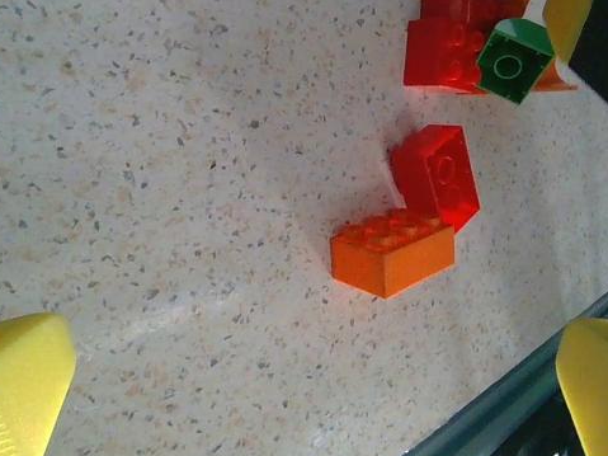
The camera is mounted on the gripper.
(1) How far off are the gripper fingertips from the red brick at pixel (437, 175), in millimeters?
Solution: ~151 millimeters
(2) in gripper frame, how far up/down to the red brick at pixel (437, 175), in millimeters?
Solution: 38 millimeters down
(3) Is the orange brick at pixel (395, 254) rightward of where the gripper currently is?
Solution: yes
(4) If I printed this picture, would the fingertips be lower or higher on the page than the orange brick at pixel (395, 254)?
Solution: lower
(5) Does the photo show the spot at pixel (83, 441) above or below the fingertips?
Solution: below
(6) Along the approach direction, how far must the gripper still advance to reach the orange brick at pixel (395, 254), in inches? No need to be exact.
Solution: ~4 inches
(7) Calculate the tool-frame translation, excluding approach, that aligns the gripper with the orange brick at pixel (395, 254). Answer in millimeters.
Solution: 32 millimeters right / 51 millimeters down
